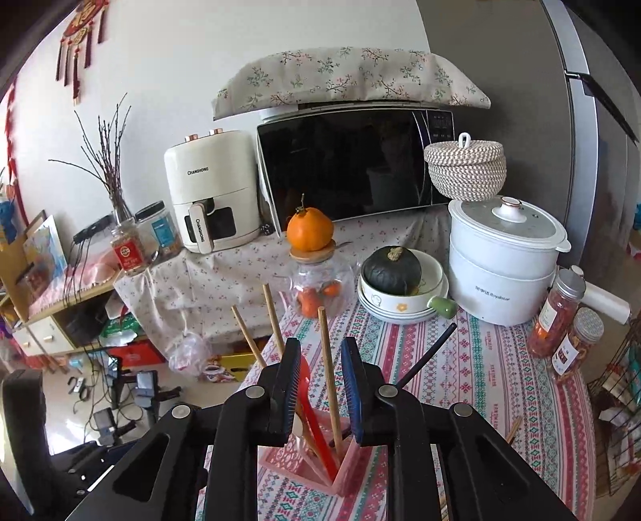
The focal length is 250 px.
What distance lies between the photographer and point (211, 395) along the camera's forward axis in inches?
26.70

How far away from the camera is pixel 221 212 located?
1.742 ft

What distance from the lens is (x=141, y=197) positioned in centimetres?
67.3

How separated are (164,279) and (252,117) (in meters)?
0.488

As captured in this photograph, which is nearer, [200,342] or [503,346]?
[503,346]

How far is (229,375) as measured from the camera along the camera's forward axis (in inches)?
27.47

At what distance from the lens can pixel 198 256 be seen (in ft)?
1.914

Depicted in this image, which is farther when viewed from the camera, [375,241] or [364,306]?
[375,241]

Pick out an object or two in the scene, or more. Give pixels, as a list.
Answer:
- chopstick (329, 371)

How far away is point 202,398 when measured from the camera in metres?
0.672

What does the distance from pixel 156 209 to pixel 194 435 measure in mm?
667

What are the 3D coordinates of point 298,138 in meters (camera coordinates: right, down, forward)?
(-0.046, -0.282, 0.424)

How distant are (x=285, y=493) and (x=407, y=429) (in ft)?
0.893

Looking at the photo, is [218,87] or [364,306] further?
[218,87]

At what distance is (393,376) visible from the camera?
1.109 ft

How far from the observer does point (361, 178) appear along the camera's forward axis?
19.56 inches

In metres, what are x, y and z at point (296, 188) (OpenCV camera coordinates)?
(-0.053, -0.192, 0.484)

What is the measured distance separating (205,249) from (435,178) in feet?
1.667
